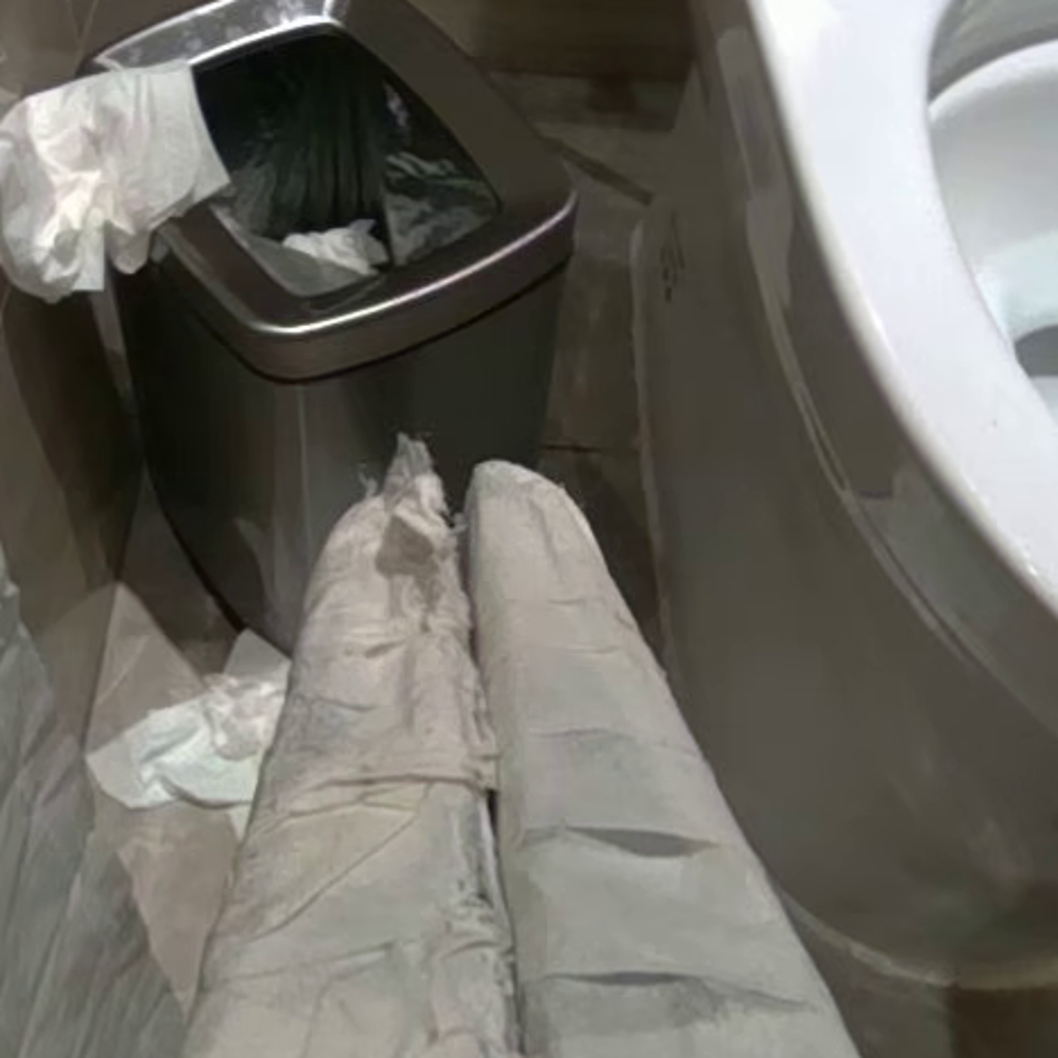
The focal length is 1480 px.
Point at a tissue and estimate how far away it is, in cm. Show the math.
Pixel: (96, 159)
Edge pixels: (63, 86), (128, 272)
Apparent size = √((128 − 63)² + (272 − 86)²) = 197 px
Real size ≈ 9.0 cm
Depth = focal length × real size / apparent size = 1480 × 9.0 / 197 = 67.6 cm
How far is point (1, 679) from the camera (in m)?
0.371
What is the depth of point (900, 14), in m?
0.528
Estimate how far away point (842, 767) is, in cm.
69.4
